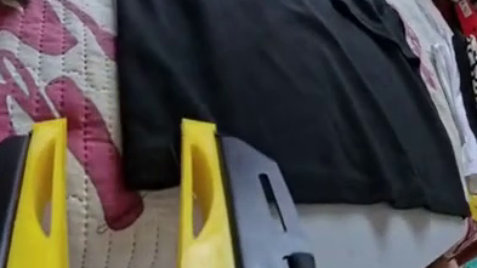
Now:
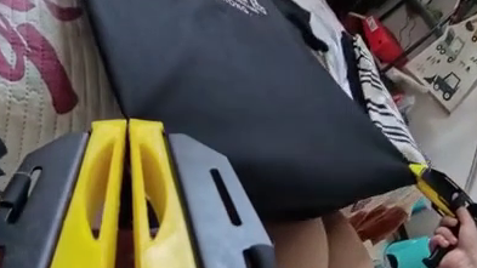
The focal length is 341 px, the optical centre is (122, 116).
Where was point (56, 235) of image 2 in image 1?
moved
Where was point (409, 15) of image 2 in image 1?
out of view
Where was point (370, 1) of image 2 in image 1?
out of view
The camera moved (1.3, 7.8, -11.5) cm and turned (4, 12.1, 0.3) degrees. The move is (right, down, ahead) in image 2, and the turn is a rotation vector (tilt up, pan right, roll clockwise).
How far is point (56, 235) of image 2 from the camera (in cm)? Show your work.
In image 1: it moved, so can't triangulate
Depth by eye ≈ 7.8 cm
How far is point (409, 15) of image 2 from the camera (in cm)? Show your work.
In image 1: out of view, so can't triangulate
Depth by eye ≈ 181.0 cm
